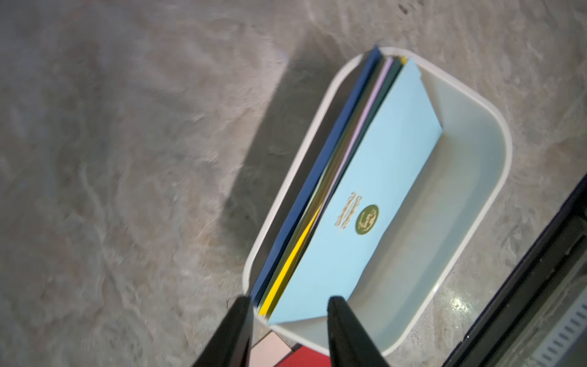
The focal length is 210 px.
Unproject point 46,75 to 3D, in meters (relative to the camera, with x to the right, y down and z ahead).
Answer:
(-0.255, -0.110, 0.216)

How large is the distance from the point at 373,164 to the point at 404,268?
11.8 centimetres

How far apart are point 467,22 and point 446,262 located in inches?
8.89

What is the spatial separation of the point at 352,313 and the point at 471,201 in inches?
6.84

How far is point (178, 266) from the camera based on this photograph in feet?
0.823

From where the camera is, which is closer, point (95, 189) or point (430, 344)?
point (95, 189)

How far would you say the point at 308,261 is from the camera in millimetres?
173

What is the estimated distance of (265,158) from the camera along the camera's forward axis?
0.760 ft

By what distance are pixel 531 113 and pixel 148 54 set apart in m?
0.416

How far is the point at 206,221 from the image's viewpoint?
24.3 centimetres

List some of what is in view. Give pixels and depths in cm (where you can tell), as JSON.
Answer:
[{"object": "pink envelope", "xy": [269, 349], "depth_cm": 27.2}, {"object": "red envelope", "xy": [304, 357]}, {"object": "light-blue envelope", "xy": [381, 178], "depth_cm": 18.0}]

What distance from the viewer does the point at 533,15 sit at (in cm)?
20.9

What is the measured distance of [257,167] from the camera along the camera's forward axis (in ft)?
0.765

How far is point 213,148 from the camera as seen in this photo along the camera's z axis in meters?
0.230

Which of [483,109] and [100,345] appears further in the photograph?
[100,345]

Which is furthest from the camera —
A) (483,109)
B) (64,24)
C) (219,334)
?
(64,24)

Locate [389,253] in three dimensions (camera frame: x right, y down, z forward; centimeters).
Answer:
(11.4, 7.1, 23.3)

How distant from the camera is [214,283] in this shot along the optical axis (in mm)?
255
